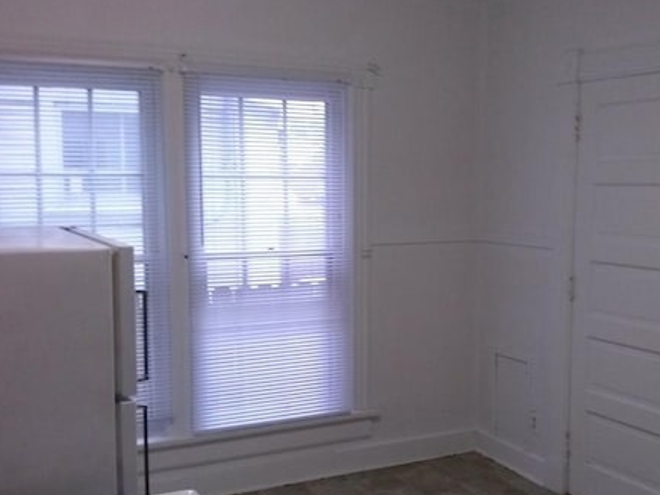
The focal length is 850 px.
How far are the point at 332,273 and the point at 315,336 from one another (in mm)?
360

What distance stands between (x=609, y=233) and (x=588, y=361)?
67 centimetres

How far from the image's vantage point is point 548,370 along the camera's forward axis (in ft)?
14.6

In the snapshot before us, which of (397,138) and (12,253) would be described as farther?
(397,138)

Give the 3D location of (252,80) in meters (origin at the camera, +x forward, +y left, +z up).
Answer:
(4.38, 0.39, 0.84)

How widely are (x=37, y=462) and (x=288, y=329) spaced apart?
261 centimetres

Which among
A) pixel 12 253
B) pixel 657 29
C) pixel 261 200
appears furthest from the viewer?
pixel 261 200

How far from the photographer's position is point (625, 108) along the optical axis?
12.9 ft

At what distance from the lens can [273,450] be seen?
456 centimetres

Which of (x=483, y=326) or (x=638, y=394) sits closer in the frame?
(x=638, y=394)

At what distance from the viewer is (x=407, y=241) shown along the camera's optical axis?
15.8 ft

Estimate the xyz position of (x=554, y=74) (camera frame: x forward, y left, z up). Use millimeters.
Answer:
(4370, -1165, 894)

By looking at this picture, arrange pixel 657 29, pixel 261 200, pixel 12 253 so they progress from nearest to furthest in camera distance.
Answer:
1. pixel 12 253
2. pixel 657 29
3. pixel 261 200

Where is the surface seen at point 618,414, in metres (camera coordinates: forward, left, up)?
(4.02, -1.40, -0.81)

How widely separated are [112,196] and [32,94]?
567mm

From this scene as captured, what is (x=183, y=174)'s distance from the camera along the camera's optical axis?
425cm

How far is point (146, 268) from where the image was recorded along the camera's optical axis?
425cm

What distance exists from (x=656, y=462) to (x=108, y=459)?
8.90ft

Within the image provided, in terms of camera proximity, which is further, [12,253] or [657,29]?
[657,29]

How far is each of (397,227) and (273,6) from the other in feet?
4.43

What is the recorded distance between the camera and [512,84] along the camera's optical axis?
4.69 m

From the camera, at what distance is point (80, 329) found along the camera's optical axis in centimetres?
202

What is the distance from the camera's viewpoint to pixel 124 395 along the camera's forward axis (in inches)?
83.4
